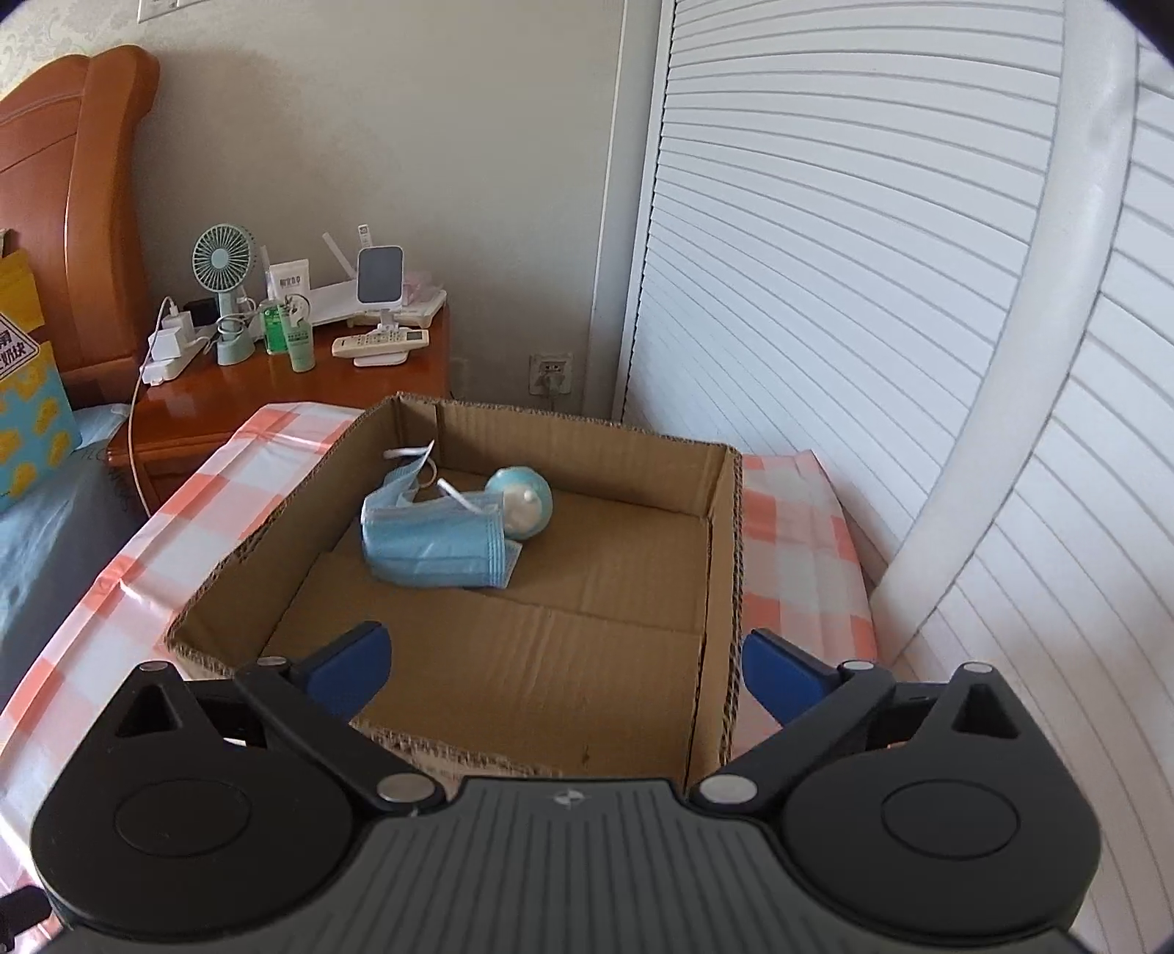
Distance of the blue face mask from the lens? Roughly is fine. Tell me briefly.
The estimated depth of the blue face mask from the camera is 31 centimetres.
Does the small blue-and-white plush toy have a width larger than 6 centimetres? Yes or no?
No.
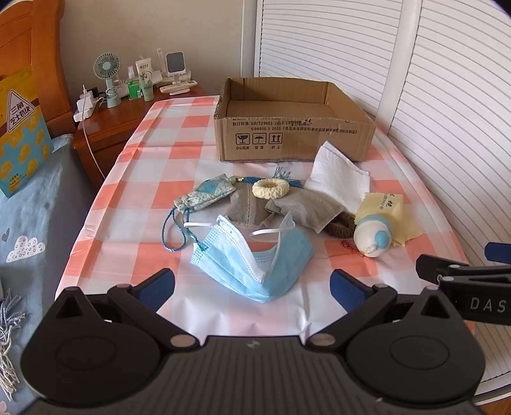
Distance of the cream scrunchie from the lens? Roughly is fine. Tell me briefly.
The estimated depth of the cream scrunchie from the camera is 28 centimetres.
